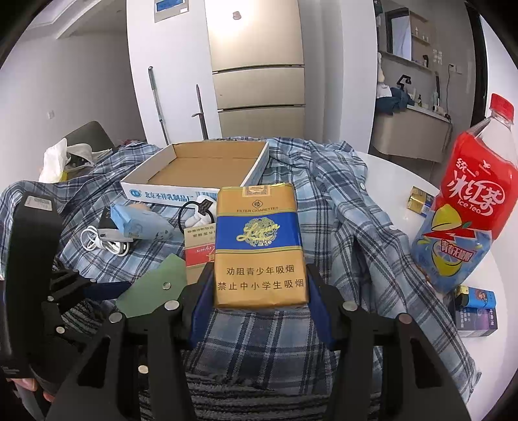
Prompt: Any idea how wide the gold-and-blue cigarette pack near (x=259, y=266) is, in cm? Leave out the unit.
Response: 4.9

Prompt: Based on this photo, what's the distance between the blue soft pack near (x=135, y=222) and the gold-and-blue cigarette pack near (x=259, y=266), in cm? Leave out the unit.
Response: 15.1

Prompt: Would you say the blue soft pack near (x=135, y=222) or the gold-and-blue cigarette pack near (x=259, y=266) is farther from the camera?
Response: blue soft pack

